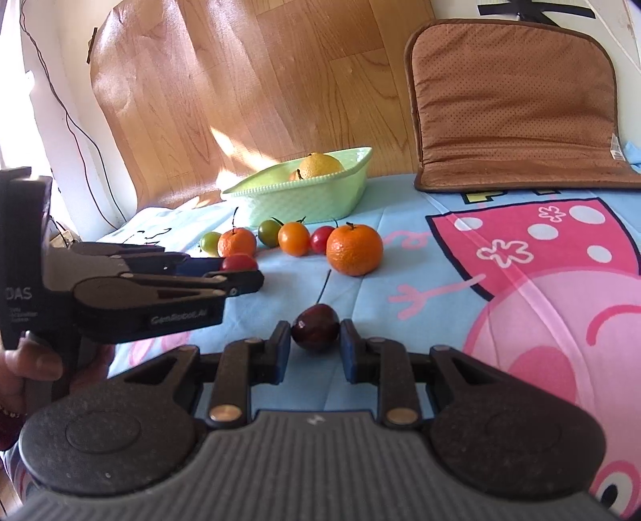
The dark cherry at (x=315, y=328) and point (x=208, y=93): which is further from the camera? Point (x=208, y=93).
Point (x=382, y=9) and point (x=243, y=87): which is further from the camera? Point (x=243, y=87).
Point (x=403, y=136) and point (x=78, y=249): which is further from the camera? Point (x=403, y=136).
